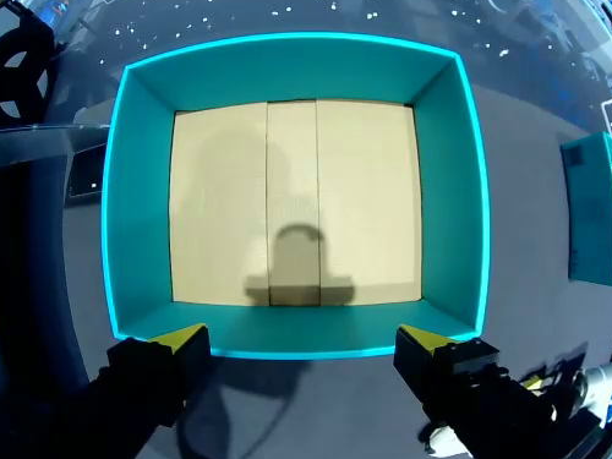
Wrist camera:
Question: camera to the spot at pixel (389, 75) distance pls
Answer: Around 26.1 centimeters.

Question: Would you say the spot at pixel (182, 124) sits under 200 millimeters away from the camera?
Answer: Nope.

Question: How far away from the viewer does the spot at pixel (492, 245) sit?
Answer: Around 33.8 centimeters.

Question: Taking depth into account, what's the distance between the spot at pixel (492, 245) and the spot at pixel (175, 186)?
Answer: Around 49.2 centimeters.

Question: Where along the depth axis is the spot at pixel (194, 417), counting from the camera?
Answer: Around 33.4 centimeters.

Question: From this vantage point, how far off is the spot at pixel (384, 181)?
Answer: Around 33.3 centimeters.

